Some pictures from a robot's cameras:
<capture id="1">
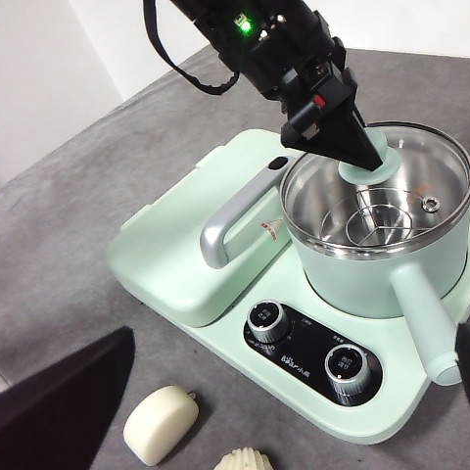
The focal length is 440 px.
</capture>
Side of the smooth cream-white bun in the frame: left.
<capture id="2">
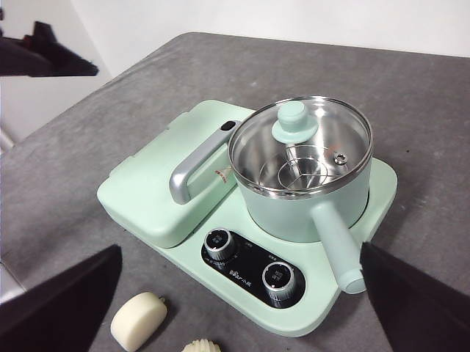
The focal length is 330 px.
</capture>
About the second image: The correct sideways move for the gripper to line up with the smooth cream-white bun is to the left.
